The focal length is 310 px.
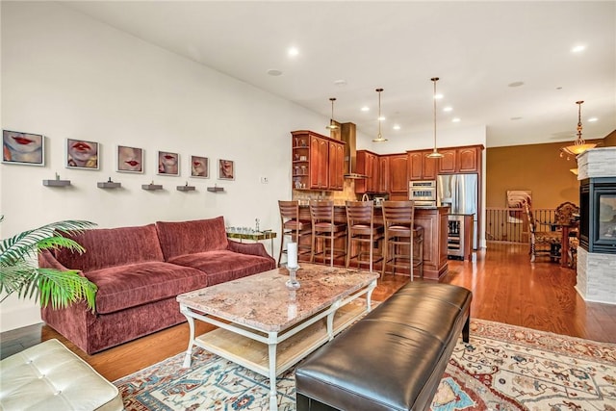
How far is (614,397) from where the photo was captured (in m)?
1.74

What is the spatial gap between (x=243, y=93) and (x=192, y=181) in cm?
171

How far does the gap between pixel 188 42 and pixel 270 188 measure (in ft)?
8.37

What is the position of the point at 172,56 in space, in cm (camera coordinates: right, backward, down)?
(-172, -394, -190)

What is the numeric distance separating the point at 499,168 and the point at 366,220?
323 inches

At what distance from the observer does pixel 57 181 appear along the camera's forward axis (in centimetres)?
285

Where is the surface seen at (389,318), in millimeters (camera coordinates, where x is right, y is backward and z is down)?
(442, -1682, 612)

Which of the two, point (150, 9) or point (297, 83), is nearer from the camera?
point (150, 9)

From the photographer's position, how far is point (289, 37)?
354 cm

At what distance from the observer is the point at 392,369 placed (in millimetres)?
1189

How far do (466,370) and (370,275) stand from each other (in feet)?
3.22

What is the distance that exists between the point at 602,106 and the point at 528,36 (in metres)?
4.13

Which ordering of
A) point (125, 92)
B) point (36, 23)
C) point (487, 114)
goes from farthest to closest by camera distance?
point (487, 114) → point (125, 92) → point (36, 23)

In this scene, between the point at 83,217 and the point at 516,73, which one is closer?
the point at 83,217

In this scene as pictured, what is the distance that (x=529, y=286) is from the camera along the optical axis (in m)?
4.04

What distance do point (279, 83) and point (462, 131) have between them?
5.17 metres

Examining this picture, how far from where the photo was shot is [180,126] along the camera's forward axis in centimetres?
401

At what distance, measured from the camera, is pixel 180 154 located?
4020 mm

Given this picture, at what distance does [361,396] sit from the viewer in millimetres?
1123

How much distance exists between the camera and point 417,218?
15.3 ft

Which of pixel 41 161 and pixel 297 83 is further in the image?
pixel 297 83

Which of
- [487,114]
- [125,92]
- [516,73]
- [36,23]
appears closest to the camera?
[36,23]

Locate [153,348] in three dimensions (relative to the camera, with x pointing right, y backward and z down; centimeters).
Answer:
(-117, -235, 109)
